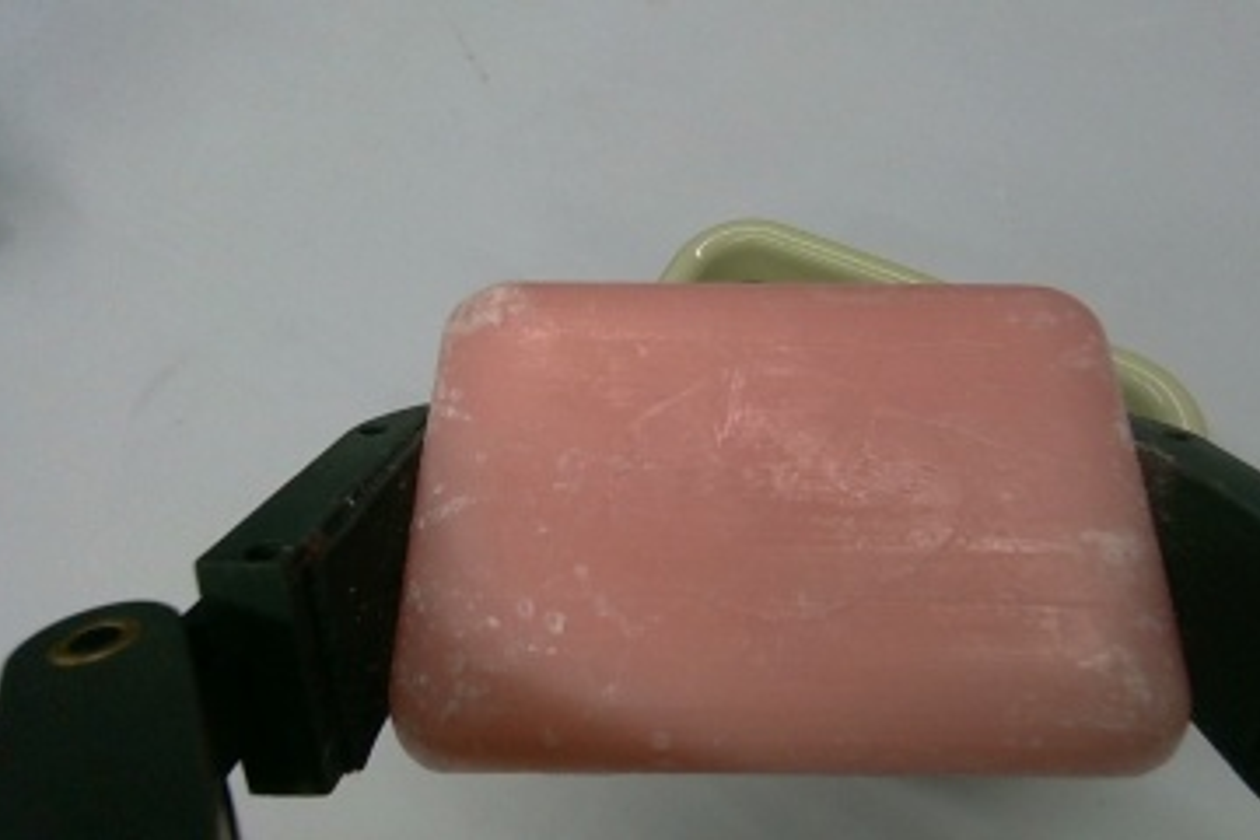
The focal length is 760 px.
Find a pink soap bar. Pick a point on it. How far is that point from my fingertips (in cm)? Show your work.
Where the fingertips would meet: at (758, 463), depth ≈ 11.2 cm
Pink soap bar: at (785, 558), depth ≈ 7.1 cm
Ahead = object depth − fingertip depth = 7.1 − 11.2 = -4.1 cm
Right of the fingertips ≈ -0.1 cm
Down from the fingertips ≈ 0.6 cm
Straight-line distance = √(ahead² + right² + down²) = √((-4.1)² + (-0.1)² + 0.6²) = 4.1 cm
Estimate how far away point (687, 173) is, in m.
0.241
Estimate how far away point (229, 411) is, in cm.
22.5
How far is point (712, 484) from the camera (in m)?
0.074
